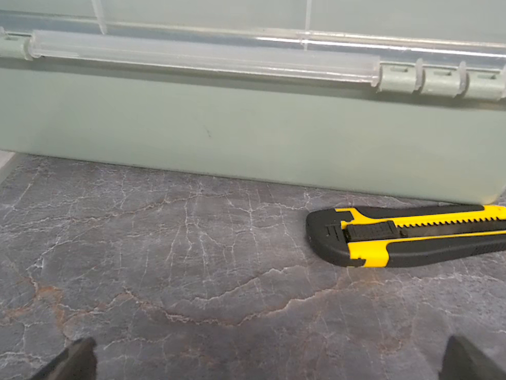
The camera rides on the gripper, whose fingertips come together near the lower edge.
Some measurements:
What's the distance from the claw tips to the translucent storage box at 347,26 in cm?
13.5cm
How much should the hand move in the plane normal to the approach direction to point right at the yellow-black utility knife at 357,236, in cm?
right 5.6cm, down 4.5cm
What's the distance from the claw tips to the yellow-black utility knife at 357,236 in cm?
13.0cm
